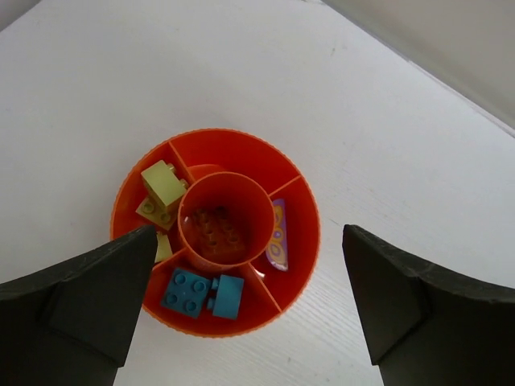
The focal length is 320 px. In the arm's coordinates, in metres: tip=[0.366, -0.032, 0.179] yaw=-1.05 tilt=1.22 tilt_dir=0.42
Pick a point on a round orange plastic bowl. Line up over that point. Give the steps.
Round orange plastic bowl: pixel (232, 153)
Spot straight below the gripper: (221, 256)
Gap right in the image ≈ 0.009 m
Gap up in the image ≈ 0.090 m
Image right, in the arm's axes = (cos(yaw), sin(yaw)) = (cos(-1.05), sin(-1.05)) = (0.498, -0.867)
Image up, in the arm's axes = (-sin(yaw), cos(yaw)) = (0.867, 0.498)
Move = gap right × image right + gap up × image up = 0.009 × (0.498, -0.867) + 0.090 × (0.867, 0.498) = (0.083, 0.037) m
New position = tip + move = (0.366, -0.032) + (0.083, 0.037) = (0.449, 0.005) m
Length of the move = √(0.083² + 0.037²) = 0.091 m
Lined up before moving (within 0.02 m)? 0.091 ≥ 0.02, so no
